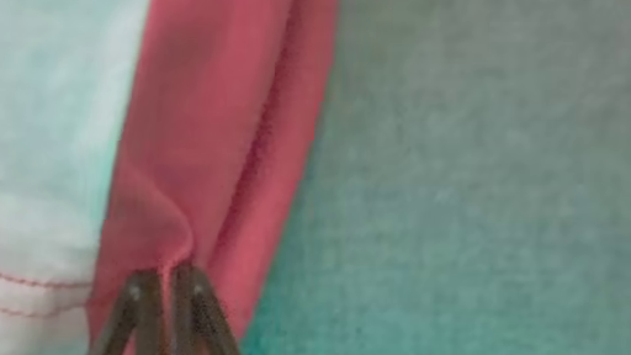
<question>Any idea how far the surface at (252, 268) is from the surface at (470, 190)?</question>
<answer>0.040 m</answer>
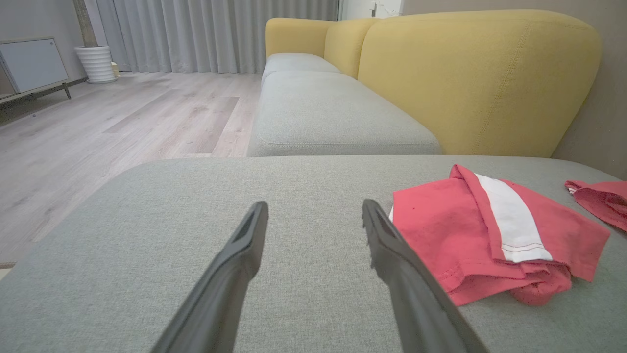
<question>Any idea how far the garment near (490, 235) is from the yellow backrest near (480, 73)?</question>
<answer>0.577 m</answer>
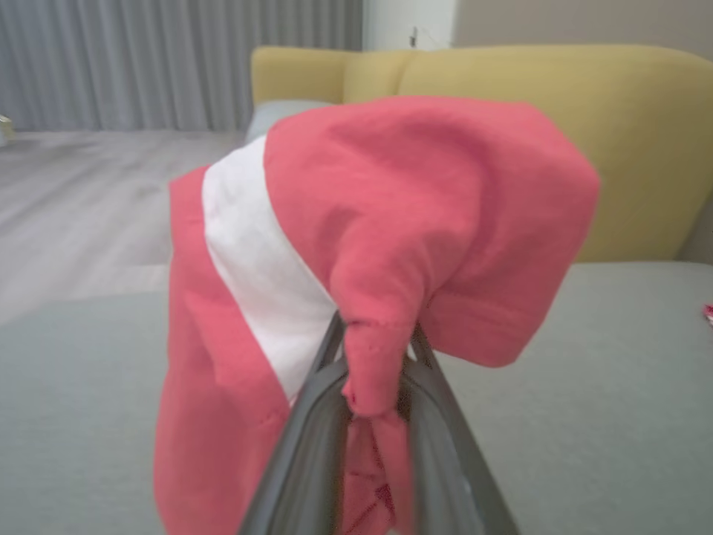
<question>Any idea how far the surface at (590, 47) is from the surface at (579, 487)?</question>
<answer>0.776 m</answer>
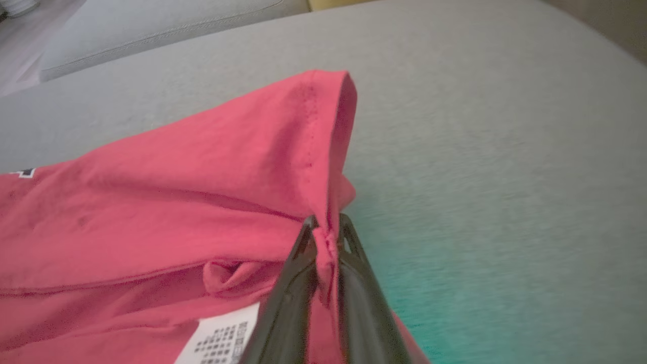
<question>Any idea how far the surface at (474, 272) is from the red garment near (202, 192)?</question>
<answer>0.141 m</answer>
